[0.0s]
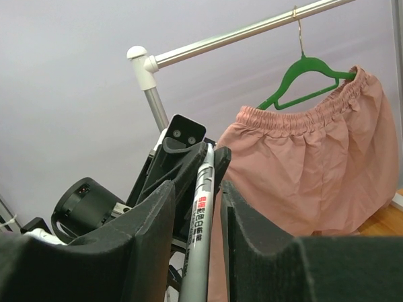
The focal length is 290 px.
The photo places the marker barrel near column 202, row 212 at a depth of 13.5 centimetres.
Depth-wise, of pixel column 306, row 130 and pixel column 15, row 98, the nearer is pixel column 306, row 130.
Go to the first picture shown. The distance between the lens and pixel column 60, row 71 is 59.7 centimetres.
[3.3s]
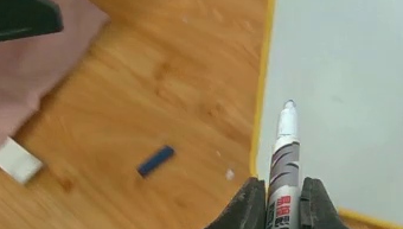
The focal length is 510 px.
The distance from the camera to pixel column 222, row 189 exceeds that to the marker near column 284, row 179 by 37.9 centimetres.
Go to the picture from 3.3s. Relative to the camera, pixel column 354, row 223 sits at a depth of 45.8 centimetres.
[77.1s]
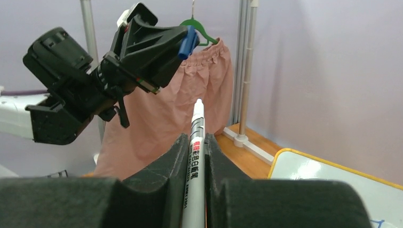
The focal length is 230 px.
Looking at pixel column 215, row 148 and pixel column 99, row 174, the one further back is pixel column 99, row 174.
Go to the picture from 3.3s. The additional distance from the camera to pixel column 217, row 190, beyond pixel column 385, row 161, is 11.1 centimetres.
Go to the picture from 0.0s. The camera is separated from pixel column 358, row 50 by 68.2 centimetres.
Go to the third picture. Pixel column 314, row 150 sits 79.6 centimetres from the camera.
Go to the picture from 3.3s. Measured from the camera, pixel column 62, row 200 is 56.1 centimetres away.
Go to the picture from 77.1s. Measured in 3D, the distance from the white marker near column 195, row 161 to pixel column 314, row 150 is 79.4 centimetres.
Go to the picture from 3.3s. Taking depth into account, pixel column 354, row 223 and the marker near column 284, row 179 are 34.9 centimetres apart.
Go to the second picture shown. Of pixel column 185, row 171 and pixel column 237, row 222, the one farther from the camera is pixel column 185, row 171.
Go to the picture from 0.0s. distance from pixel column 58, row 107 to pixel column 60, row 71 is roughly 7.6 centimetres
